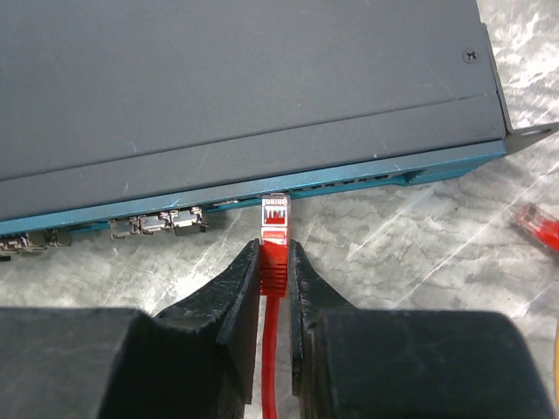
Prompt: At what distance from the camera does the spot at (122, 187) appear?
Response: That's 0.126 metres.

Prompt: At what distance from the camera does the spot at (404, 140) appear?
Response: That's 0.116 metres.

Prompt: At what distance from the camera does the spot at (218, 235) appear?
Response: That's 0.164 metres.

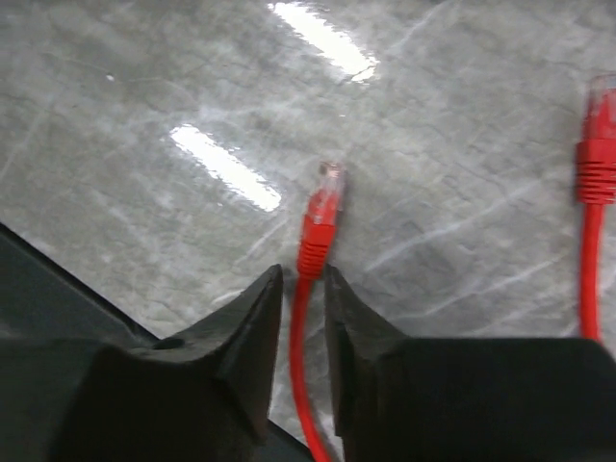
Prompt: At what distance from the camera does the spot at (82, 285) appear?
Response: That's 0.164 metres.

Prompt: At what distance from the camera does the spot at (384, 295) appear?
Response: That's 0.153 metres.

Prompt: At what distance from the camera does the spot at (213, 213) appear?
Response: That's 0.153 metres.

